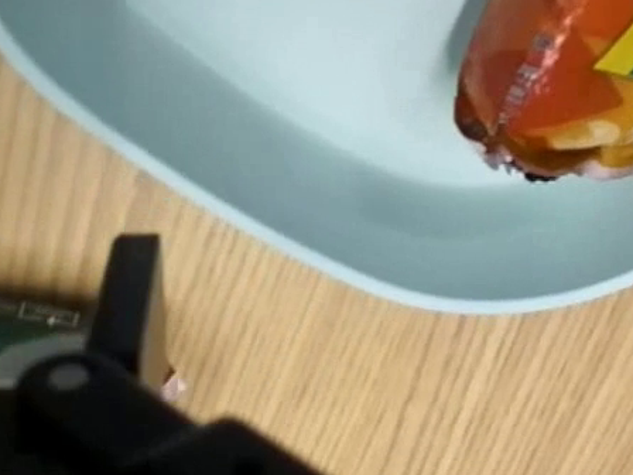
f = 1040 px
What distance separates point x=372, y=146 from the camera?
23.8 cm
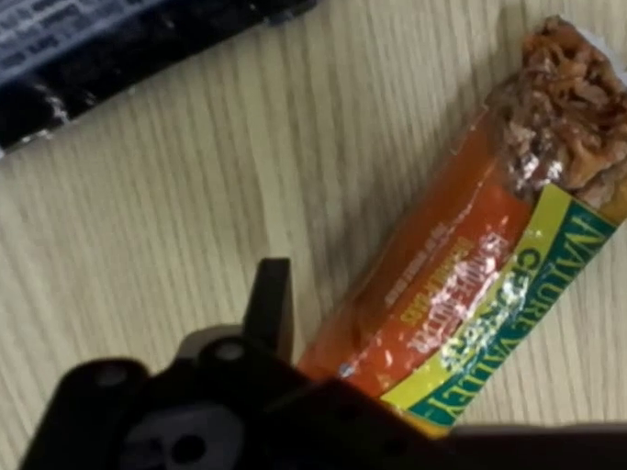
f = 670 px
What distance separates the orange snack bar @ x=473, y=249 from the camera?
14.7 cm
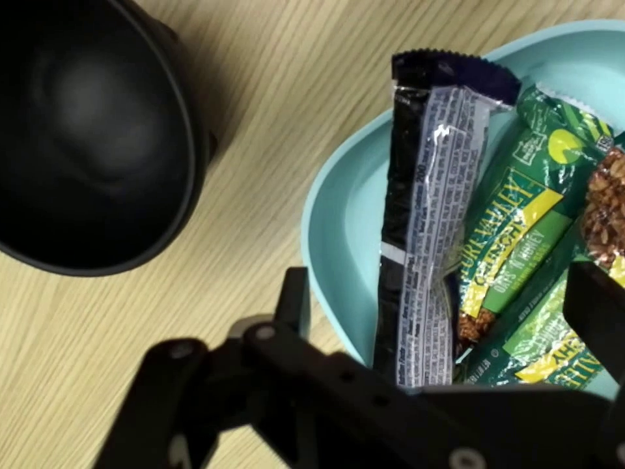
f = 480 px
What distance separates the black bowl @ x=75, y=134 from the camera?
23.9 cm
